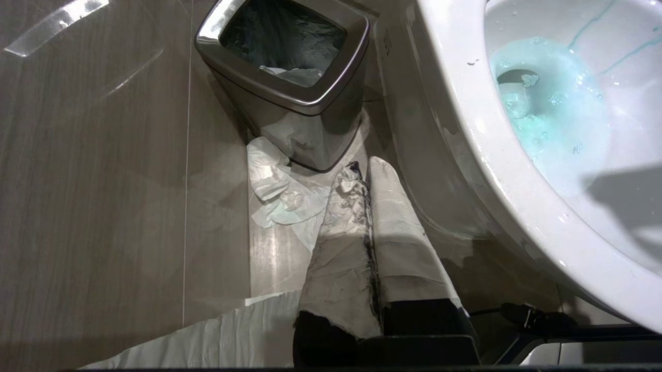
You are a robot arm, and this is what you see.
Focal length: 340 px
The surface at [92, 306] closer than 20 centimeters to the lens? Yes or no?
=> no
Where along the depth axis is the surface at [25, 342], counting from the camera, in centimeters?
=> about 22.0 centimeters
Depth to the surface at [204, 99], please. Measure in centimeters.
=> about 55.0 centimeters
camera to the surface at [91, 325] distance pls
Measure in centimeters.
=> about 27.5 centimeters
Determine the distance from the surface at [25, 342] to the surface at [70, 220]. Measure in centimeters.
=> about 8.8 centimeters
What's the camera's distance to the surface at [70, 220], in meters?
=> about 0.264 meters
